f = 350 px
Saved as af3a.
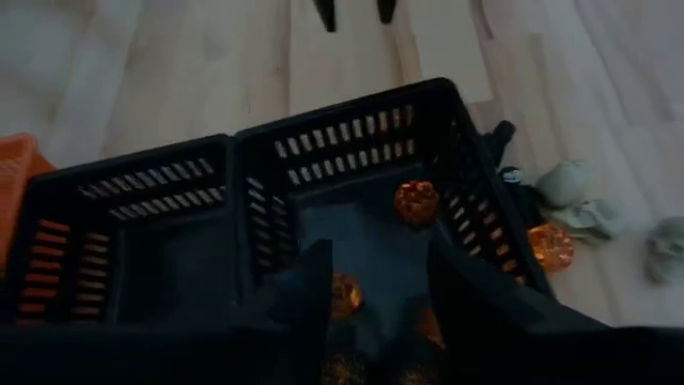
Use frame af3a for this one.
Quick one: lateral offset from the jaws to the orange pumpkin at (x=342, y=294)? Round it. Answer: 1 cm to the left
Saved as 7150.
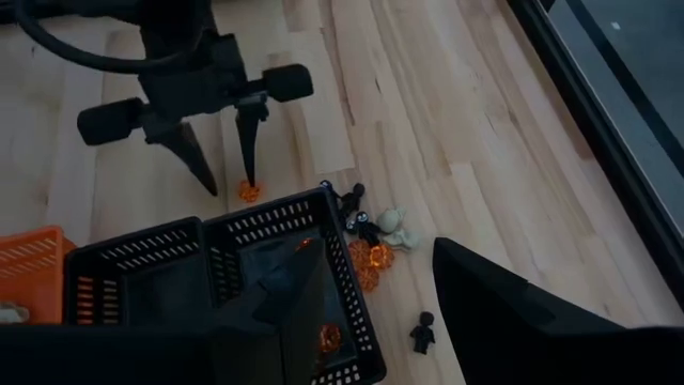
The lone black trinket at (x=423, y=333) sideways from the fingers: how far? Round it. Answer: 6 cm to the right
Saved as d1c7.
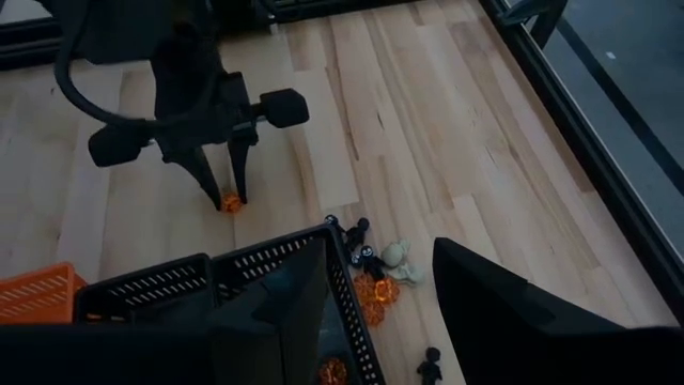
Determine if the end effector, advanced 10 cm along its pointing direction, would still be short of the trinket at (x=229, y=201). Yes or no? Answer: yes
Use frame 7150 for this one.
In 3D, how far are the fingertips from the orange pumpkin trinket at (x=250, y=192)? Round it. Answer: 27 cm
